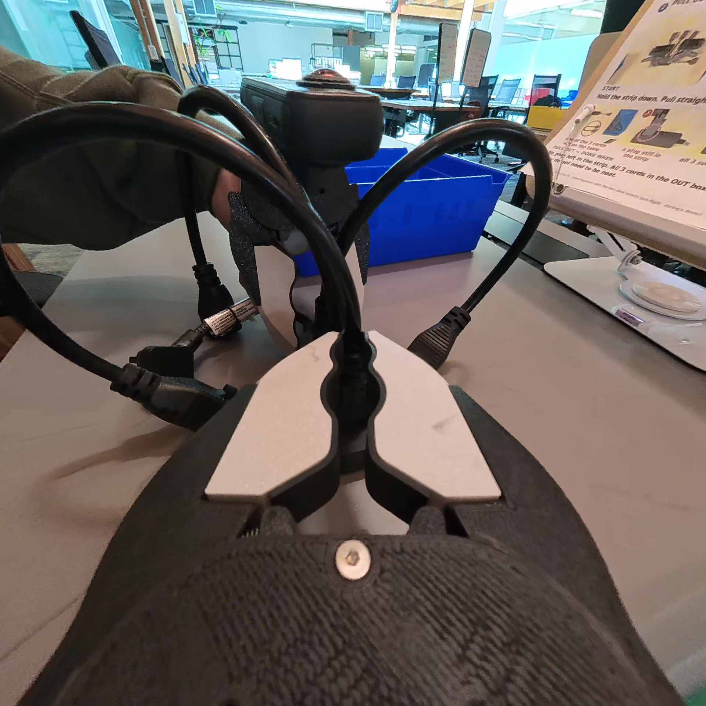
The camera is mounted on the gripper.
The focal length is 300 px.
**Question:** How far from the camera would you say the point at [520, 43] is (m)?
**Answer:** Looks like 4.687 m.

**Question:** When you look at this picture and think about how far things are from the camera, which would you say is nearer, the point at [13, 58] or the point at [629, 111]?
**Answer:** The point at [13, 58] is closest.

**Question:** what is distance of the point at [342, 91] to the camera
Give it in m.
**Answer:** Estimated at 0.119 m.

